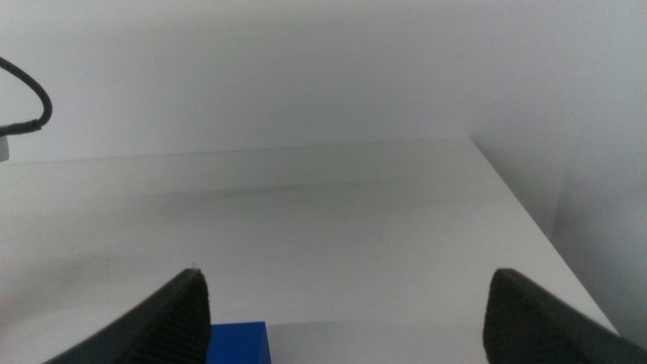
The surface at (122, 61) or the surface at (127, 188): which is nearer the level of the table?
Of the surface at (122, 61) and the surface at (127, 188), the surface at (127, 188) is lower.

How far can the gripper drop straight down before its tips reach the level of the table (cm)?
The tool tip's height over the table is 16.7cm.

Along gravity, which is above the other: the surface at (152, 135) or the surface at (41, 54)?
Of the surface at (152, 135) and the surface at (41, 54), the surface at (41, 54) is higher.

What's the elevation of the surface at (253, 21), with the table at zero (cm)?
Relative to the table, the height of the surface at (253, 21) is 17.2cm.

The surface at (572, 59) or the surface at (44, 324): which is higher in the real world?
Of the surface at (572, 59) and the surface at (44, 324), the surface at (572, 59) is higher.

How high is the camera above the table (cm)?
The camera is 25.0cm above the table.

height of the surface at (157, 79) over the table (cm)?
Relative to the table, the height of the surface at (157, 79) is 10.8cm.

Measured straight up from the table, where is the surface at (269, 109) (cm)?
Relative to the table, the height of the surface at (269, 109) is 5.9cm.

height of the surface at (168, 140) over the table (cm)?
Relative to the table, the height of the surface at (168, 140) is 2.3cm.

